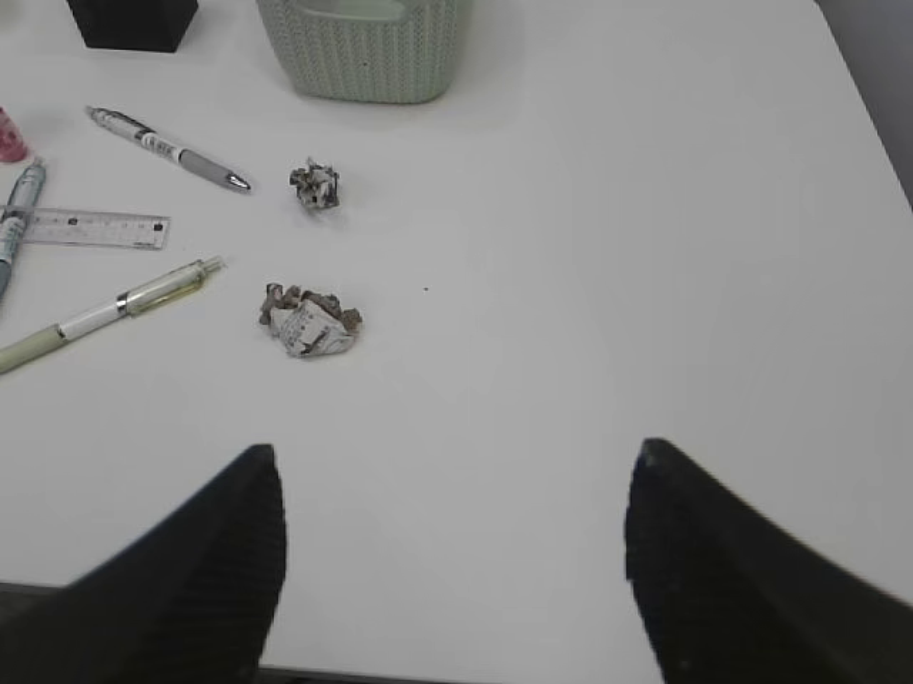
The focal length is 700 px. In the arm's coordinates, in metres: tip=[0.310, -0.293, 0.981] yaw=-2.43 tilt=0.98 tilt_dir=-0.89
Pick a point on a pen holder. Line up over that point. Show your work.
Pen holder: at (363, 50)
Where the gripper would land: (422, 635)
Offset right in the picture ≈ -0.045 m
Offset up in the picture ≈ 0.361 m
Picture right, in the arm's axes = (cos(yaw), sin(yaw)) = (cos(-2.43), sin(-2.43)) = (-0.757, -0.653)
Picture up, in the arm's axes = (-sin(yaw), cos(yaw)) = (0.653, -0.757)
Move = offset right × picture right + offset up × picture up = -0.045 × (-0.757, -0.653) + 0.361 × (0.653, -0.757) = (0.270, -0.244) m
New position = tip + move = (0.310, -0.293) + (0.270, -0.244) = (0.580, -0.537) m
Length of the move = √(0.270² + (-0.244)²) = 0.364 m
Lined up before the move (within 0.02 m)? 0.364 ≥ 0.02, so no
